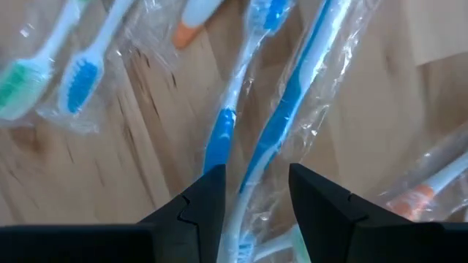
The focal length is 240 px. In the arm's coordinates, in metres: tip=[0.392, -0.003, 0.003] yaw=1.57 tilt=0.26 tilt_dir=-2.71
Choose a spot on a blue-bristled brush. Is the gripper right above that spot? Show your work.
Blue-bristled brush: pixel (267, 12)
Spot straight below the gripper: (261, 170)
Error right in the picture ~ 0.002 m
Error up in the picture ~ 0.069 m
Picture right, in the arm's axes = (cos(yaw), sin(yaw)) = (cos(1.57), sin(1.57)) = (0.001, 1.000)
Picture up, in the arm's axes = (-sin(yaw), cos(yaw)) = (-1.000, 0.001)
Move = error right * picture right + error up * picture up = 0.002 * (0.001, 1.000) + 0.069 * (-1.000, 0.001) = (-0.069, 0.002) m
New position = tip + move = (0.392, -0.003) + (-0.069, 0.002) = (0.323, -0.001) m
Distance to move = sqrt((-0.069)**2 + 0.002**2) = 0.069 m
Lined up (within 0.02 m)? 0.069 >= 0.02, so no
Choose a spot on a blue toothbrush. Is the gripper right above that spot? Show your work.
Blue toothbrush: pixel (333, 10)
Spot straight below the gripper: (261, 170)
Error right in the picture ~ 0.030 m
Error up in the picture ~ 0.070 m
Picture right, in the arm's axes = (cos(yaw), sin(yaw)) = (cos(1.57), sin(1.57)) = (0.001, 1.000)
Picture up, in the arm's axes = (-sin(yaw), cos(yaw)) = (-1.000, 0.001)
Move = error right * picture right + error up * picture up = 0.030 * (0.001, 1.000) + 0.070 * (-1.000, 0.001) = (-0.070, 0.030) m
New position = tip + move = (0.392, -0.003) + (-0.070, 0.030) = (0.322, 0.027) m
Distance to move = sqrt((-0.070)**2 + 0.030**2) = 0.076 m
Lined up (within 0.02 m)? 0.076 >= 0.02, so no
